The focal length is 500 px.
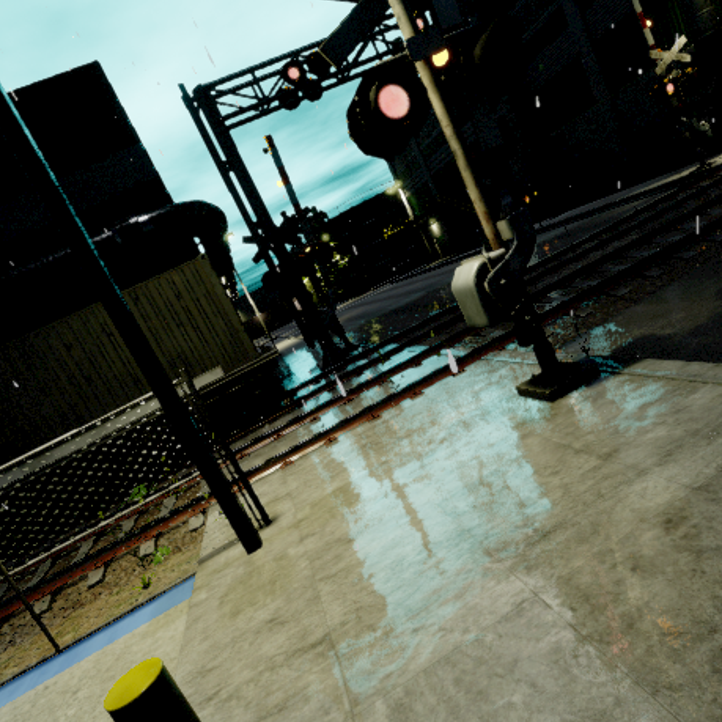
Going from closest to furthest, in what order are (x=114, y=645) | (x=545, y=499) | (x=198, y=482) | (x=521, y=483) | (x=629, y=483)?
1. (x=629, y=483)
2. (x=545, y=499)
3. (x=521, y=483)
4. (x=114, y=645)
5. (x=198, y=482)

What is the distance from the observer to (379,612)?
136 inches

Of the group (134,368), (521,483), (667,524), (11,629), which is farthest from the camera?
(134,368)

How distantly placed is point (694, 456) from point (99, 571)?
749 cm

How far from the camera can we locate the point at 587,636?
2.50 metres

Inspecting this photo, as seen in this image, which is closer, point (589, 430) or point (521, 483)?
point (521, 483)

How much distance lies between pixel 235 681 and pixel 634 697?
260cm

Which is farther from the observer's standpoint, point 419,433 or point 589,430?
point 419,433

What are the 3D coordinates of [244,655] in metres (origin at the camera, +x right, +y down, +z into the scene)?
(-0.87, 2.21, 3.72)

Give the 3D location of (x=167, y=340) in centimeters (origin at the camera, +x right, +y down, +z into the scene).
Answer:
(-437, -44, 1153)

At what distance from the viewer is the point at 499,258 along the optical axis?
5288mm

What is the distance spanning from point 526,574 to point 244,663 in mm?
2140

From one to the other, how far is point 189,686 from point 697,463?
397 centimetres

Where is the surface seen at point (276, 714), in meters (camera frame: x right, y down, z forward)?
(-0.51, 2.15, 3.00)

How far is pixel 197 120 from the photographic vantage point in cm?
1442

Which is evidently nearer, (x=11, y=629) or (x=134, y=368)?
(x=11, y=629)

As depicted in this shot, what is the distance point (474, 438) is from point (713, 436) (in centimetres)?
238

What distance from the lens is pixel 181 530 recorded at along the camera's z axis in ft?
24.5

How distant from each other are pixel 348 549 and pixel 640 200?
23924 millimetres

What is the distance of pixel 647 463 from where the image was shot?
11.9 ft

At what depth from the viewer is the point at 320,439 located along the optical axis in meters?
8.06

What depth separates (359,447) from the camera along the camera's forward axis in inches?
280

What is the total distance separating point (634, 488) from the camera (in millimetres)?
3433
